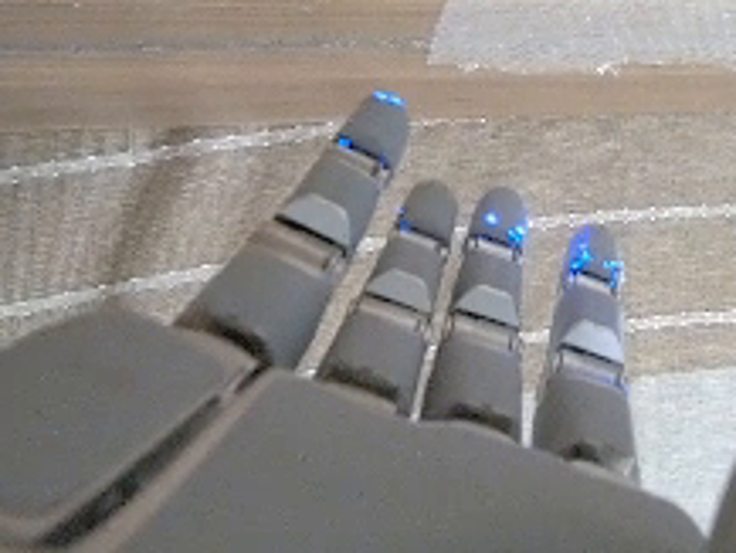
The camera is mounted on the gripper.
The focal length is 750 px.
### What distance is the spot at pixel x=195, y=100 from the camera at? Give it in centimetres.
63.9 centimeters

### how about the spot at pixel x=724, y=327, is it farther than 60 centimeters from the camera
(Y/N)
Y

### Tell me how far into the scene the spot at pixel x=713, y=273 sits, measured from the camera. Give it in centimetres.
76.1 centimeters

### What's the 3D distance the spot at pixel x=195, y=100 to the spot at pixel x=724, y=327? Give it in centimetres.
56.3 centimeters

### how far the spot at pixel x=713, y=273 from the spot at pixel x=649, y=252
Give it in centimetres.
7.8 centimeters

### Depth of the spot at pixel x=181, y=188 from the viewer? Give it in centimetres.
75.3 centimeters

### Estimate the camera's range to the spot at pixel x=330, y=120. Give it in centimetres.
73.5 centimeters

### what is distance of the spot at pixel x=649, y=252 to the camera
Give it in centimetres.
76.1 centimeters

